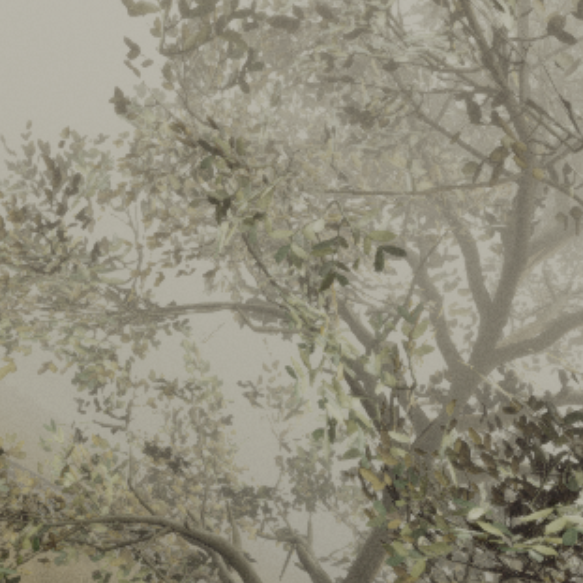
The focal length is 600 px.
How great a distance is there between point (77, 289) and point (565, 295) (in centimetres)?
798

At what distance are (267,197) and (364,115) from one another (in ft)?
6.77

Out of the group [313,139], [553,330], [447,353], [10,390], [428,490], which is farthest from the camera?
[10,390]

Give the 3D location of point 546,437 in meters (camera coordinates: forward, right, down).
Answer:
(4.62, 2.00, 1.17)

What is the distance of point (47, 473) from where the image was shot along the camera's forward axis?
24.6 m

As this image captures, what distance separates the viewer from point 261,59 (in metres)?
10.3

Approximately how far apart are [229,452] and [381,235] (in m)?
9.85

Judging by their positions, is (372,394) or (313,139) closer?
(372,394)

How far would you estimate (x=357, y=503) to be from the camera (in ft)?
40.5

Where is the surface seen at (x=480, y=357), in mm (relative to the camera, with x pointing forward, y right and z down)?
(8621, 2731, 992)

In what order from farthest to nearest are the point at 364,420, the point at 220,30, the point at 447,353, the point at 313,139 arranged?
1. the point at 313,139
2. the point at 447,353
3. the point at 220,30
4. the point at 364,420

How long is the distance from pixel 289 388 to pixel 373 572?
15.9ft

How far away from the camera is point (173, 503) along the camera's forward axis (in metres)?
12.6

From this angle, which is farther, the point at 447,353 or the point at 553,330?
the point at 447,353

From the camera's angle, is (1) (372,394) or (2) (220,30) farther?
(1) (372,394)

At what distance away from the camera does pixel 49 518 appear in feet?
22.7

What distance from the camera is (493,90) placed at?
223 inches

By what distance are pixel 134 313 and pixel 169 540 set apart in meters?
3.67

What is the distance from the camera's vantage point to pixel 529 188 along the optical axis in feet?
22.7

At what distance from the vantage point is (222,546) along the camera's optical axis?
308 inches

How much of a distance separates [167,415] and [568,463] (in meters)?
9.65

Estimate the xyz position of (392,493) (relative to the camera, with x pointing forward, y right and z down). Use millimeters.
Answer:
(5322, 927, 1874)
